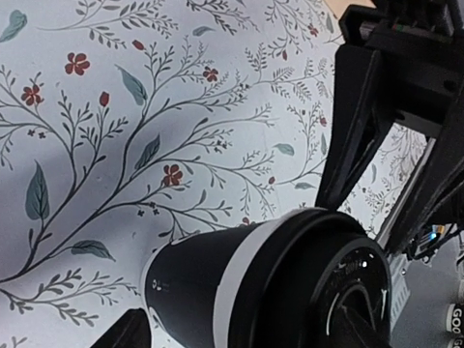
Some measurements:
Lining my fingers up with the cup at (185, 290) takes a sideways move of 24 mm left.
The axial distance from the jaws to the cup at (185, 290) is 31 mm.
